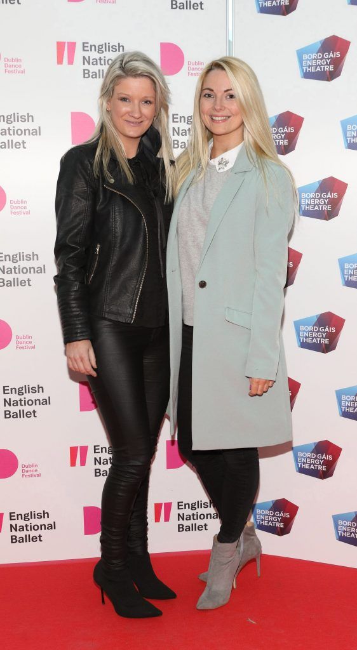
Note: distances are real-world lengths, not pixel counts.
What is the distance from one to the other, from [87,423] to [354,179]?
5.21 feet

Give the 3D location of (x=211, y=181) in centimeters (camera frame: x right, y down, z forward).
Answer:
(12, -52, 213)

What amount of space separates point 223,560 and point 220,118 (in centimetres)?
164

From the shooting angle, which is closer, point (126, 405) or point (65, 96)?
point (126, 405)

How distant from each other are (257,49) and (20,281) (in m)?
1.42

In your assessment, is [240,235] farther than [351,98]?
No

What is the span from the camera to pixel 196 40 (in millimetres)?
2508

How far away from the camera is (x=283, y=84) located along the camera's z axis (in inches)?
98.6

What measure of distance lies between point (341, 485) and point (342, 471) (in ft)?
0.22

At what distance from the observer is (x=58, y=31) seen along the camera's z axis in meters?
2.45

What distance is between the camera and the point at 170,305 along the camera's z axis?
213 centimetres

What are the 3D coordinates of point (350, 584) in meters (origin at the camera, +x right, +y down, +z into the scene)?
(0.72, 1.09, 2.46)

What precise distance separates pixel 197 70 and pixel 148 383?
1360 mm

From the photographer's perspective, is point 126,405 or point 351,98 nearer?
point 126,405

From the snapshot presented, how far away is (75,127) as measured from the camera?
2.50 m

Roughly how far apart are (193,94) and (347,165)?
732 mm

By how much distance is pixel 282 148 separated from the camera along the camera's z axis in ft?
8.30

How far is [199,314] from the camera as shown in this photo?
2.06 m

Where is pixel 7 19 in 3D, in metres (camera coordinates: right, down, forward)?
(-0.71, -1.26, 2.42)

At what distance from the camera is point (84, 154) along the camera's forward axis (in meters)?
2.07

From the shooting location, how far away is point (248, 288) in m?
2.04
